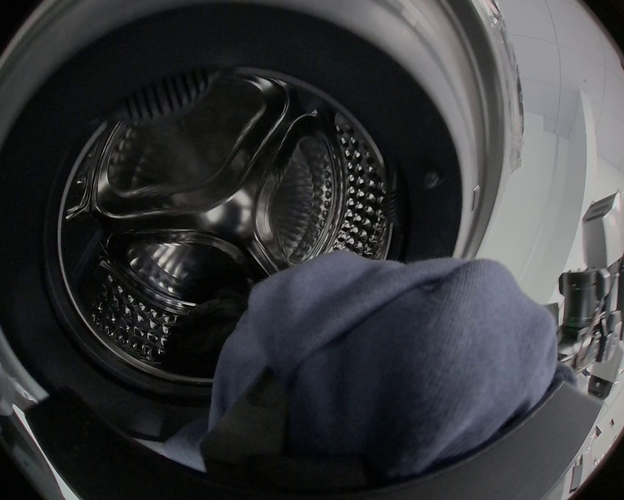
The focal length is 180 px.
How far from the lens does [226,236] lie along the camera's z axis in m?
0.31

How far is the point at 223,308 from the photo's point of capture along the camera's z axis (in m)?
0.23

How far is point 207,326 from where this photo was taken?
22.2 cm

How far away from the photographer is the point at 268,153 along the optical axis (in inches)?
11.05

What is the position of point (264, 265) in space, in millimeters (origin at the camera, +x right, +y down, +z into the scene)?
(-101, 33, 380)

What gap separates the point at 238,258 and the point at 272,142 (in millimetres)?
226

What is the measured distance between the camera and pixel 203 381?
0.16m

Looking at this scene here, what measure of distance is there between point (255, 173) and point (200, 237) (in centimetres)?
14.8

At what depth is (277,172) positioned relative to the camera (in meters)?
0.31

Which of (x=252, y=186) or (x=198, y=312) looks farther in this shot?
(x=252, y=186)

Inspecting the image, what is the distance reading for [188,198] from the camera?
248 mm

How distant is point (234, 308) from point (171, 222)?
0.586 feet

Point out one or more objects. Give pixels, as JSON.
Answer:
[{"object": "blue garment", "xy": [394, 341]}, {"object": "steel drum", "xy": [219, 207]}]

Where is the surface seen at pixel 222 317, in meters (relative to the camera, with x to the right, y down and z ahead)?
(-0.124, 0.094, 0.227)

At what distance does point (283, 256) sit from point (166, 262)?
240 millimetres

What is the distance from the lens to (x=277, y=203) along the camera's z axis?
0.34 m

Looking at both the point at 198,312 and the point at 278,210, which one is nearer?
the point at 198,312
